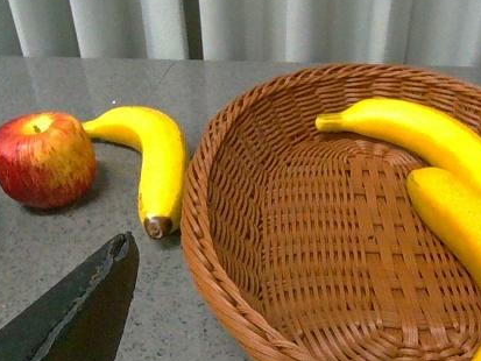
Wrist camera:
Q: lateral offset of the red apple from the end effector's fingertips. (in inches)
Just about 6.8 inches to the left.
wrist camera vertical offset from the gripper axis to the shallow woven wicker basket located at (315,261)
(in inches)
You need 5.8 inches down.
Please report the left/right offset of the bright-yellow banana located at (418,127) from the gripper. (in inches)
4.4 inches to the right, approximately.
Before grasping the shallow woven wicker basket, should you move the gripper right?
yes
What's the range from the camera to the red apple, in inches?
Around 12.9 inches.
